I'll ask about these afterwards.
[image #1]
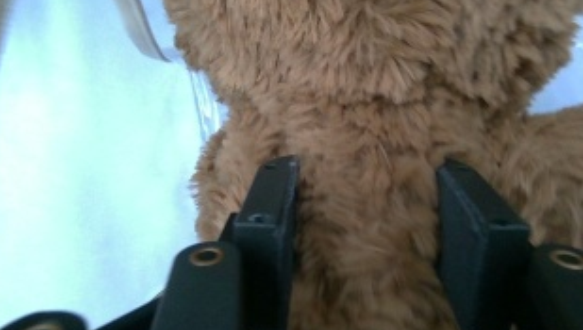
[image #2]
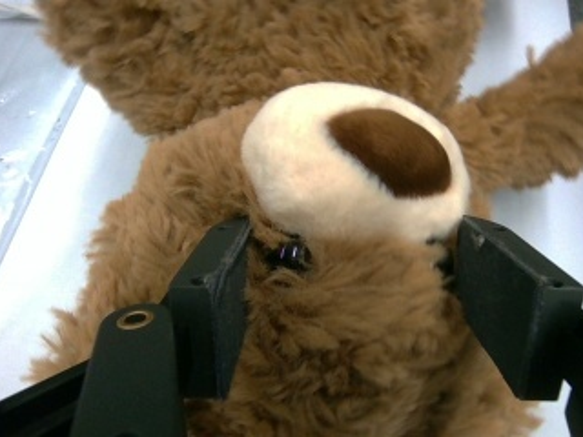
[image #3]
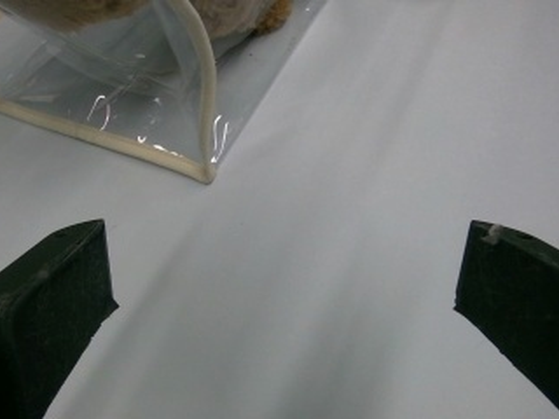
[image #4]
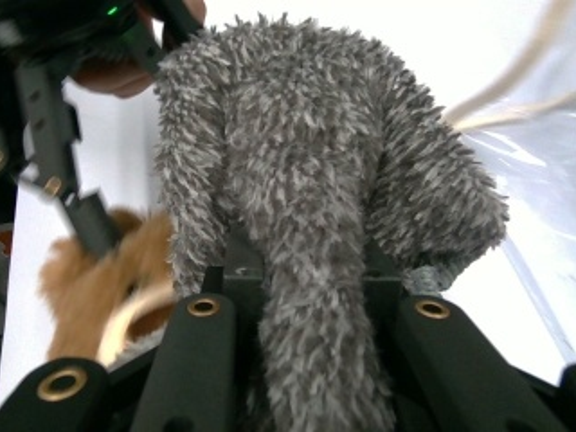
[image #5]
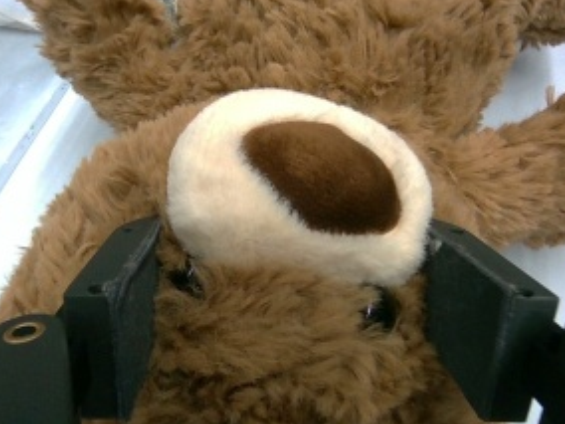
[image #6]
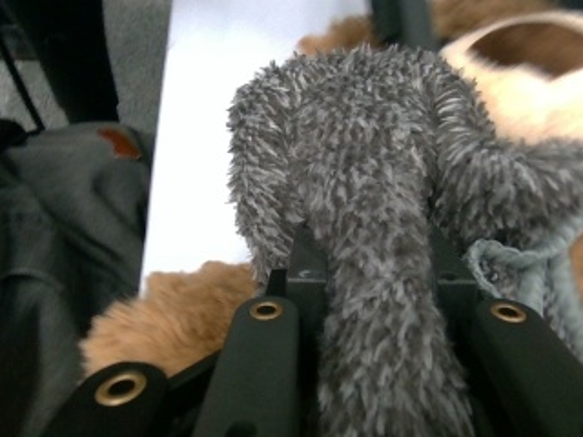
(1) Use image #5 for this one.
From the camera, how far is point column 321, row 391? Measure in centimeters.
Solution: I'd estimate 8.1 cm.
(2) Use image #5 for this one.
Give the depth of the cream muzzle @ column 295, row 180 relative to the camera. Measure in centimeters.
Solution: Roughly 8.4 cm.
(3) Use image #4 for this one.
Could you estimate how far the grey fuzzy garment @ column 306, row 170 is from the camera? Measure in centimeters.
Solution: Around 7.9 cm.
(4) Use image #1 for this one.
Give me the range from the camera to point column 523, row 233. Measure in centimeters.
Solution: 6.7 cm, roughly.
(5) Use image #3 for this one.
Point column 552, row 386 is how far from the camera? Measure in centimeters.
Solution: Its depth is about 7.2 cm.
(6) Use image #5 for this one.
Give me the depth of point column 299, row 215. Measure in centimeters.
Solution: I'd say 8.3 cm.
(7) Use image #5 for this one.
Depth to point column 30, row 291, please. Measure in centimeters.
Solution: I'd say 8.8 cm.
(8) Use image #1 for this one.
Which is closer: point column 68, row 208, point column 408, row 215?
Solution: The closer one is point column 408, row 215.
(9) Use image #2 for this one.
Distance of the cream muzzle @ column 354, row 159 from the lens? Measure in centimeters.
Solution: That's 9.6 cm.
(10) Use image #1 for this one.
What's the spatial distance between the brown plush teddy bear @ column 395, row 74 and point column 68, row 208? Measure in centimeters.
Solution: My estimate is 25.6 cm.
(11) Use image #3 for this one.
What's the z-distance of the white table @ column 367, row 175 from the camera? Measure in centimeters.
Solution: 24.9 cm, roughly.
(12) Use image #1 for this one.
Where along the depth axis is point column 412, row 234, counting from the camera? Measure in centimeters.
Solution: About 9.2 cm.
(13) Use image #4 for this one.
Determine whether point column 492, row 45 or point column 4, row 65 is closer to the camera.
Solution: Should be point column 4, row 65.
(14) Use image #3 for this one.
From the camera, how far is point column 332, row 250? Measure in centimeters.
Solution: Approximately 22.3 cm.
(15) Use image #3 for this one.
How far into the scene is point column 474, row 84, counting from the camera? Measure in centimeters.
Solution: It's 28.9 cm away.
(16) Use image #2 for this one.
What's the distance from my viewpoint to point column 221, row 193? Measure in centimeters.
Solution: 10.8 cm.
